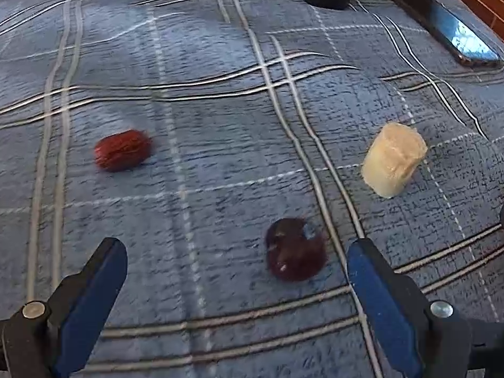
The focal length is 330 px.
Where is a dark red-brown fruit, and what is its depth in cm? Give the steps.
Position in the image: (296, 256)
Edges: (292, 217), (298, 281)
Apparent size = √((298 - 292)² + (281 - 217)²) = 64 px
Actual size ≈ 2.8 cm
Depth = focal length × actual size / apparent size = 330 × 2.8 / 64 = 14.4 cm
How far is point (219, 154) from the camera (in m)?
0.186
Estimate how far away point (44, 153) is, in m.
0.177
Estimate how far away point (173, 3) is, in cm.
29.2
